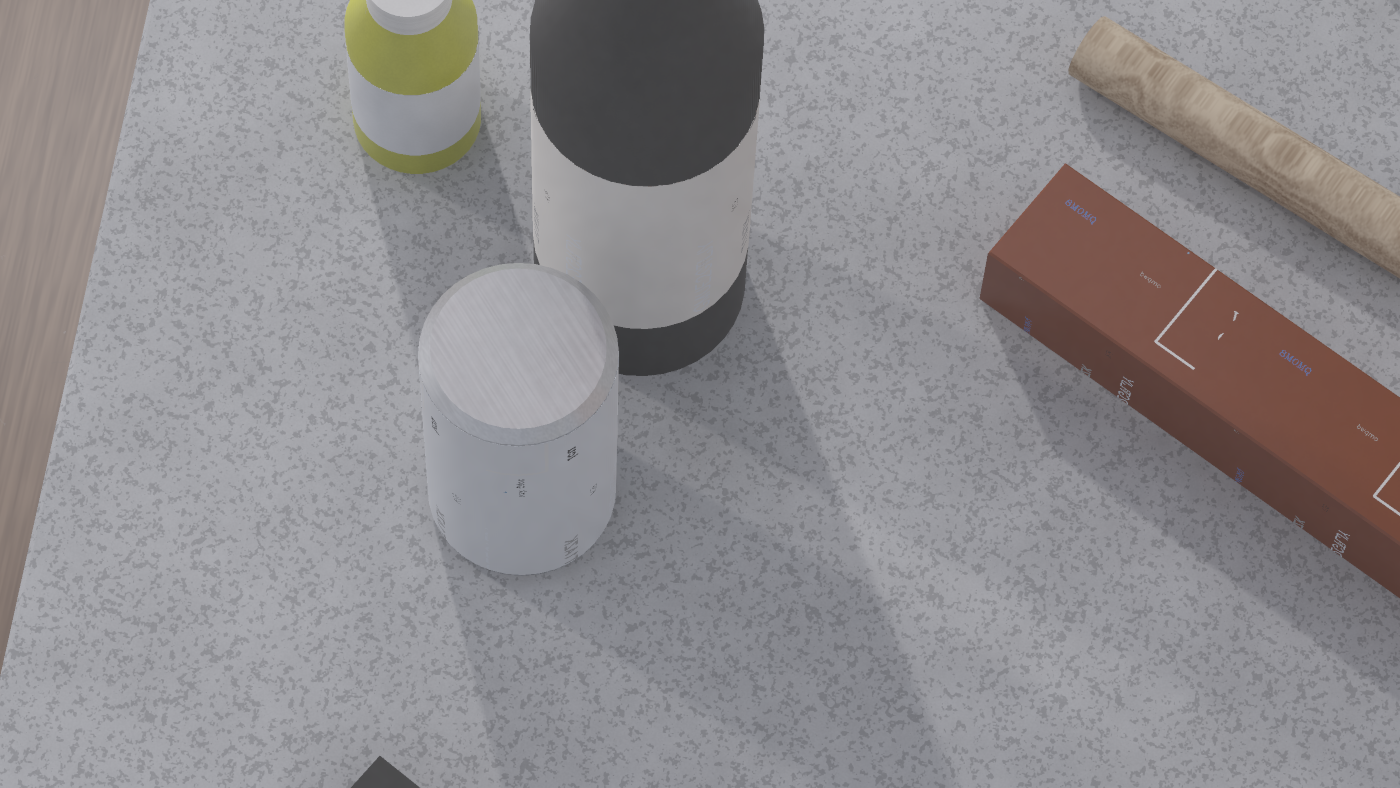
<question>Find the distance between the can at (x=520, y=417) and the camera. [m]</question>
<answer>1.52</answer>
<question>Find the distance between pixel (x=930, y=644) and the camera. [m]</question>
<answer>1.62</answer>
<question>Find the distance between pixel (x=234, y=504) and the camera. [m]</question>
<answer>1.64</answer>
